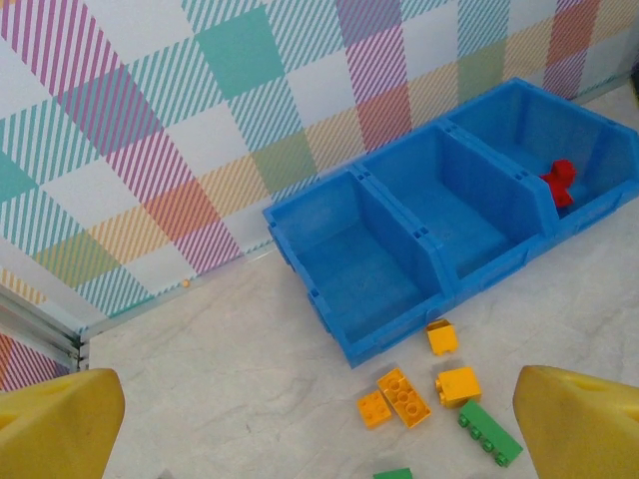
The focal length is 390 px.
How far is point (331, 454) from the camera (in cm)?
44.9
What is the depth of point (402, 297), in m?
0.547
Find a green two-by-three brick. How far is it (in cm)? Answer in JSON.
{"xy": [497, 443], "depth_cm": 38.9}
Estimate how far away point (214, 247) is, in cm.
67.5
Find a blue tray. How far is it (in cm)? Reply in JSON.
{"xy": [440, 214], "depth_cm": 61.8}
